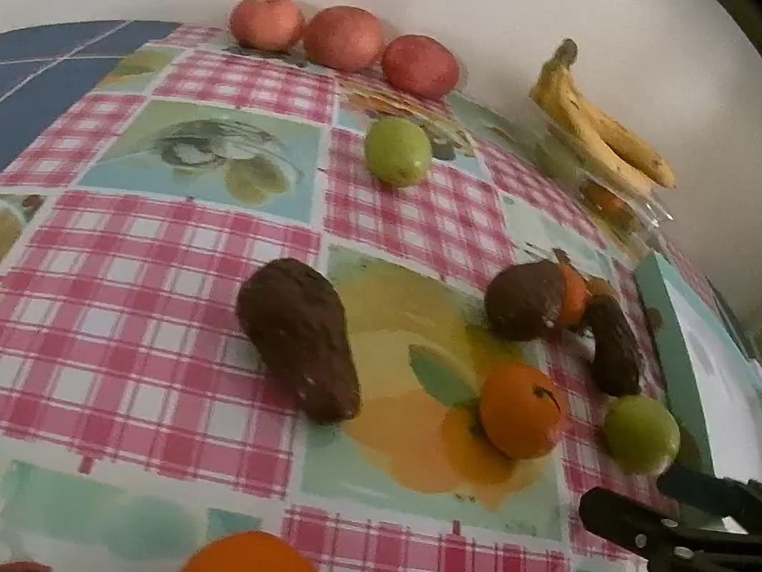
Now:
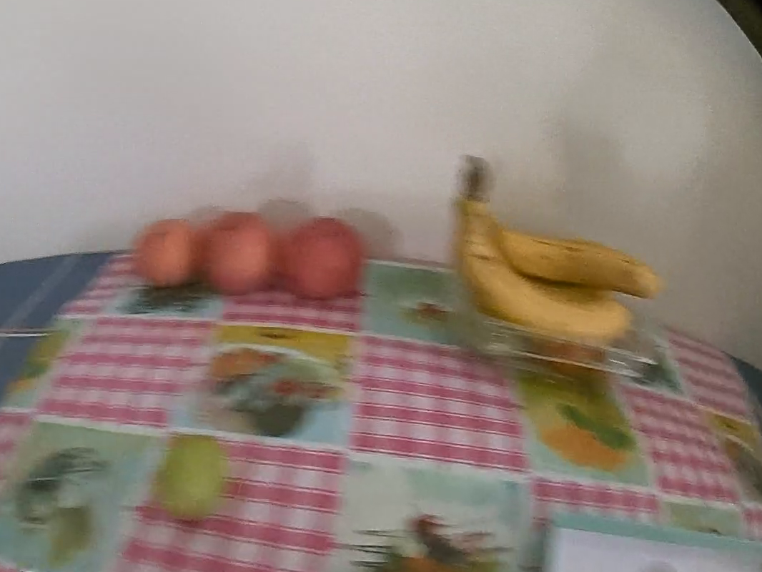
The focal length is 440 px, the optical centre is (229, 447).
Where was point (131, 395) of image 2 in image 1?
[276, 95]
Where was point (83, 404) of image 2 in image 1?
[218, 93]
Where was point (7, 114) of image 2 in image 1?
out of view
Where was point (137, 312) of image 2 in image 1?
[242, 54]
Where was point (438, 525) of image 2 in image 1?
[570, 261]
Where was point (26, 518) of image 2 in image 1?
[175, 163]
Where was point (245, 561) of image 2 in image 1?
[454, 233]
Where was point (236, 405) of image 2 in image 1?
hidden
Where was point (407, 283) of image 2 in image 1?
[478, 111]
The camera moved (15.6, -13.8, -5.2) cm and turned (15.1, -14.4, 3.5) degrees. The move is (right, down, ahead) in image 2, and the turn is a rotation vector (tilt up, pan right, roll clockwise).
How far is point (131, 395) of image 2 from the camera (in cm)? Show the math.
In image 1: (276, 95)
Lens distortion: too large to triangulate
Depth ~ 32.2 cm
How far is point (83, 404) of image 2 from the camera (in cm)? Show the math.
In image 1: (218, 93)
Lens distortion: too large to triangulate
Depth ~ 32.7 cm
